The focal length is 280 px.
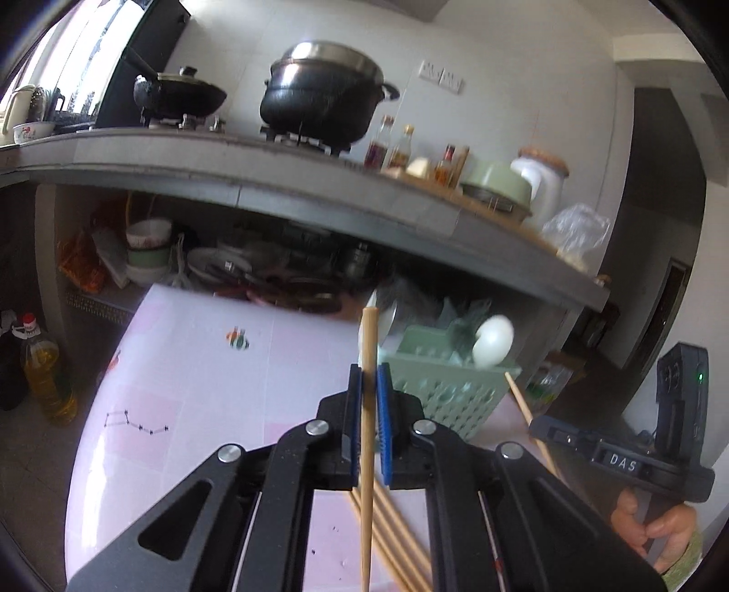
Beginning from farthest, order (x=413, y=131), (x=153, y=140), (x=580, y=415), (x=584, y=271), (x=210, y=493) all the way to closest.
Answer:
(x=580, y=415) → (x=413, y=131) → (x=584, y=271) → (x=153, y=140) → (x=210, y=493)

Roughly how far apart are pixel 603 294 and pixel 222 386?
950 millimetres

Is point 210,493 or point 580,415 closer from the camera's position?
point 210,493

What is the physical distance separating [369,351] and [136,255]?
0.790m

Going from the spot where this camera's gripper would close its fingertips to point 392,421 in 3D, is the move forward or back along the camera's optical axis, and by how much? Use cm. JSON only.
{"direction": "back", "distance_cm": 4.8}

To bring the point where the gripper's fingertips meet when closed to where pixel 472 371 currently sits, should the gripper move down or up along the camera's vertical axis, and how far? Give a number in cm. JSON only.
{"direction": "down", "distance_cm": 3.2}

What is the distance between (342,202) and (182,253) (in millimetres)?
501

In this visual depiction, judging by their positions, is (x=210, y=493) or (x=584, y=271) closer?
(x=210, y=493)

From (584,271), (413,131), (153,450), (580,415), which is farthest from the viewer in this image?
(580,415)

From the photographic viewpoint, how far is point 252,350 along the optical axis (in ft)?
1.302

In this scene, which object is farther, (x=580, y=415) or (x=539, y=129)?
(x=580, y=415)

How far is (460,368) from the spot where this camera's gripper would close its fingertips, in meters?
0.167

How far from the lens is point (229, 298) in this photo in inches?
20.12

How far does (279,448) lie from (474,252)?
0.500m

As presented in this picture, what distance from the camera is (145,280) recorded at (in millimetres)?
597

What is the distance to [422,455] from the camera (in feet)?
0.235

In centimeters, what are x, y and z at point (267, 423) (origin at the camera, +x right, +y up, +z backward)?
(-11.3, -13.6, -29.4)

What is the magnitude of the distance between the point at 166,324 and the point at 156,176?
273mm

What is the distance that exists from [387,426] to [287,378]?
0.321 metres

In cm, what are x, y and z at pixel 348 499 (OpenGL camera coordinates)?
(-1.6, -19.6, -23.5)

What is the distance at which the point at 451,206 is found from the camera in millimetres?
448

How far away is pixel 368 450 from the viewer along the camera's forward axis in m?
0.116

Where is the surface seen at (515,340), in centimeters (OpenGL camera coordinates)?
(43.3, -9.7, -71.6)

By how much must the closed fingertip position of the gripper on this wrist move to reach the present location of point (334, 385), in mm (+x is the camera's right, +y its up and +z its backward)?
(-43, -80, -264)

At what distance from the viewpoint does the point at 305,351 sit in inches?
17.43

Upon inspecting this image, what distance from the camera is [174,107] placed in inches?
17.43

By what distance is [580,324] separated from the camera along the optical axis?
347.7 cm
